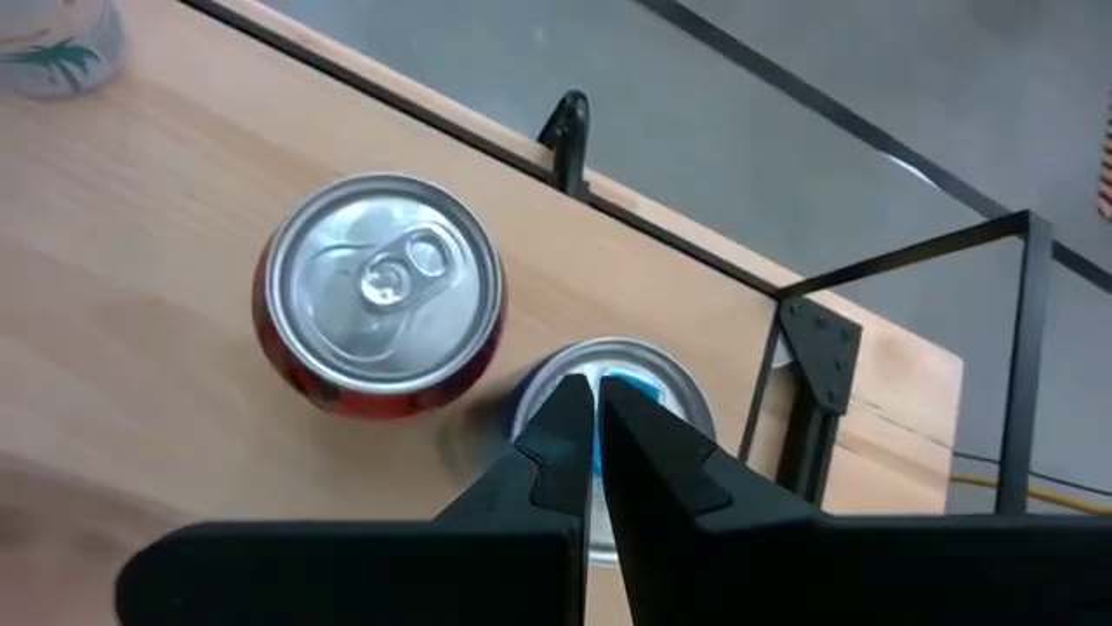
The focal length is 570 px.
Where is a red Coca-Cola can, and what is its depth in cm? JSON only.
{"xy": [379, 284], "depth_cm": 13.3}
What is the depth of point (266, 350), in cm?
13.5
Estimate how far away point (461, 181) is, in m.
0.276
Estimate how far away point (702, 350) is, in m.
0.297
